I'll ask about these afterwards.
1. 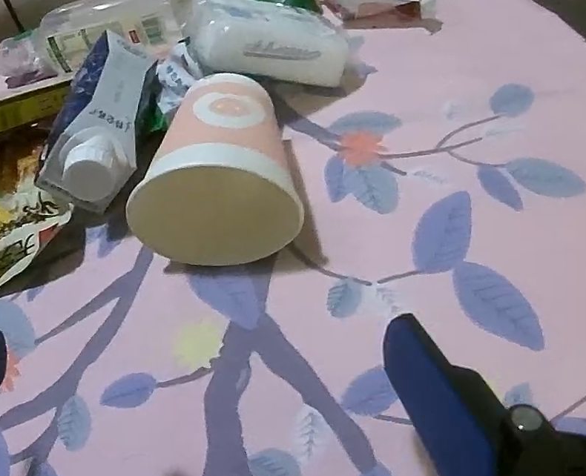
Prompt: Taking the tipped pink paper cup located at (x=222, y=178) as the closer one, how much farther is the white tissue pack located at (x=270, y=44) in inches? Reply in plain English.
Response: 2.6 inches more distance.

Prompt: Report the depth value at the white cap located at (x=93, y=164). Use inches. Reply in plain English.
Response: About 8.0 inches from the camera.

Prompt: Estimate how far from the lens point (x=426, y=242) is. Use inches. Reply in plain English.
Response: 8.4 inches from the camera.

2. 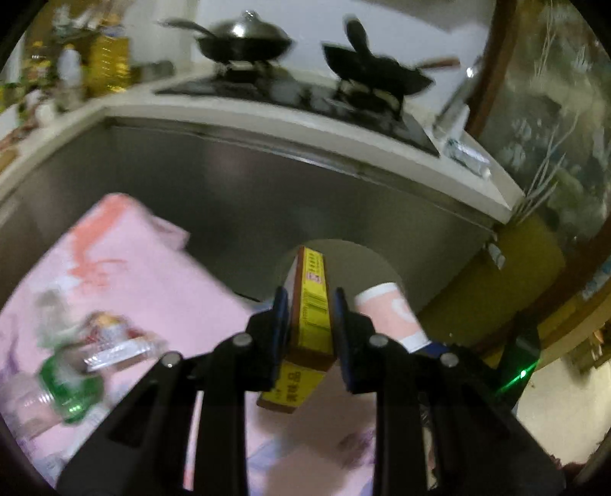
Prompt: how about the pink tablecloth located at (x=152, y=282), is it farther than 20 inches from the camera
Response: No.

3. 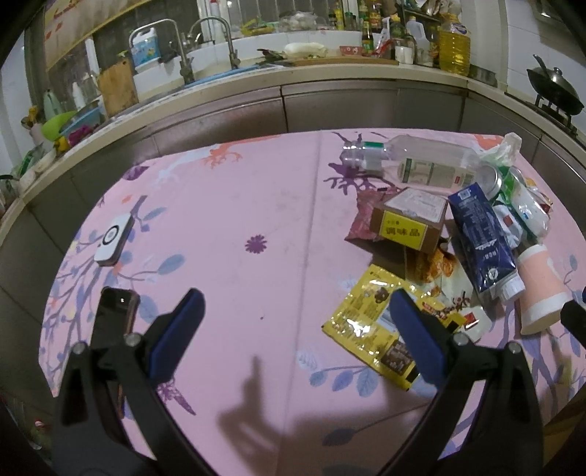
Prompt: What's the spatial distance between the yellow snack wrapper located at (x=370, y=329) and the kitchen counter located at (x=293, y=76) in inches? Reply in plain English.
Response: They're about 23.4 inches apart.

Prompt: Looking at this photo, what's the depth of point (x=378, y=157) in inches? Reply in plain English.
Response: Estimated at 10.9 inches.

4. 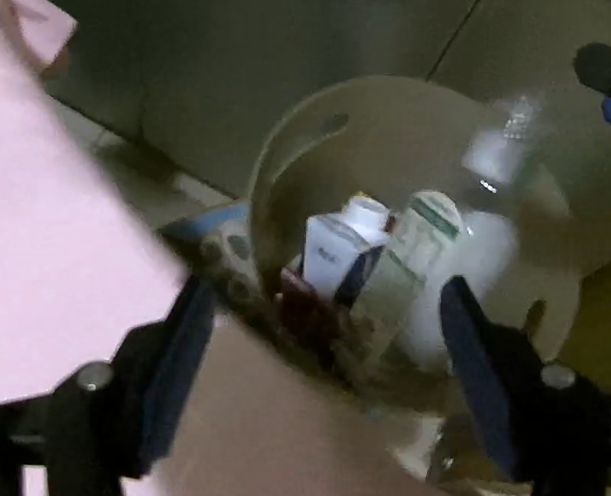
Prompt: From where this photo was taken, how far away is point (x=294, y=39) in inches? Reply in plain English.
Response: The camera is 16.4 inches from point (x=294, y=39).

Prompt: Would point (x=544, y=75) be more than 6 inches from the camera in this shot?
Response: Yes.

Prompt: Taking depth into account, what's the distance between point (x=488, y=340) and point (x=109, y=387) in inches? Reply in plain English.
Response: roughly 2.9 inches

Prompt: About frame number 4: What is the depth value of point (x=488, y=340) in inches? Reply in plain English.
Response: 3.5 inches or so.

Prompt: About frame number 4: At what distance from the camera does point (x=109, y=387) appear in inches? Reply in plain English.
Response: About 2.9 inches.

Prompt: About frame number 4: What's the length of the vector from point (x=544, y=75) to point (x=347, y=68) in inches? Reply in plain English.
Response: I get 7.4 inches.

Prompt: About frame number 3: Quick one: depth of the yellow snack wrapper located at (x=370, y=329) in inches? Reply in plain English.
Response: 6.7 inches from the camera.

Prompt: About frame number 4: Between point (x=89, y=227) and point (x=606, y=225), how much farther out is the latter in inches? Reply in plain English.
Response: Point (x=606, y=225) is farther by 11.7 inches.

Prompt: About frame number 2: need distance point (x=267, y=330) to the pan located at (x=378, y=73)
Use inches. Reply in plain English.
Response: About 21.3 inches, straight-line.

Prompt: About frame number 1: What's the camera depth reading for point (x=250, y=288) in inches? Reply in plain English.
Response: Roughly 8.3 inches from the viewpoint.

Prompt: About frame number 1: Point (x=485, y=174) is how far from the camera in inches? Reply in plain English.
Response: Around 9.1 inches.

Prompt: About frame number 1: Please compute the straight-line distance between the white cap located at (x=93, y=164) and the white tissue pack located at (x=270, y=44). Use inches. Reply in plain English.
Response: ~4.7 inches

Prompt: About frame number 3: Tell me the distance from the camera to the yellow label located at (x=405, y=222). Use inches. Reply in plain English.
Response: 6.2 inches, roughly.

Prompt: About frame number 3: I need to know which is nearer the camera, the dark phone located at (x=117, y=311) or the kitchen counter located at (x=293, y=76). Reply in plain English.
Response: The dark phone is closest.

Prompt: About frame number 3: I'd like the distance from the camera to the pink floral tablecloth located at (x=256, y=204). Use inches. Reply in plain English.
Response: Its depth is about 11.8 inches.

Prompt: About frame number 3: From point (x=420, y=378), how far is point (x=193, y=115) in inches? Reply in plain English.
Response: Roughly 26.9 inches in a straight line.

